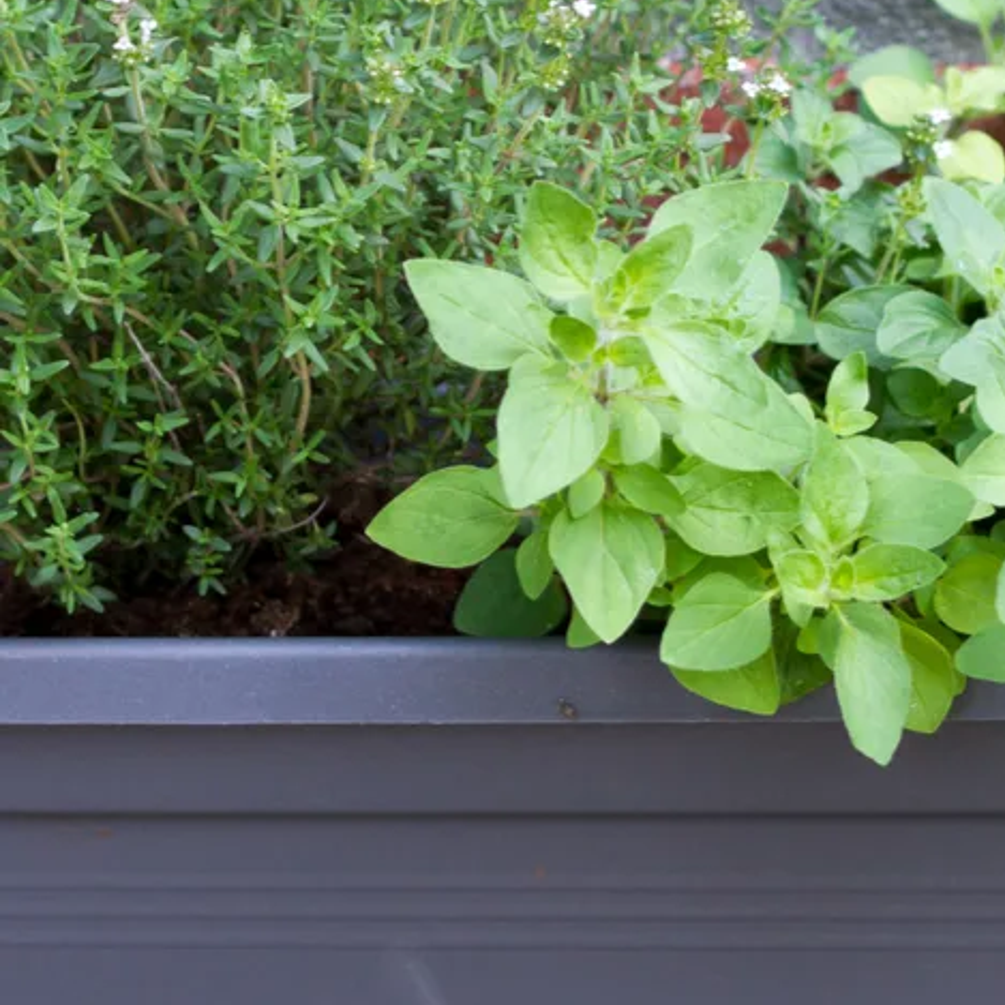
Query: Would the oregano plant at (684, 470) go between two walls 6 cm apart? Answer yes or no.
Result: No
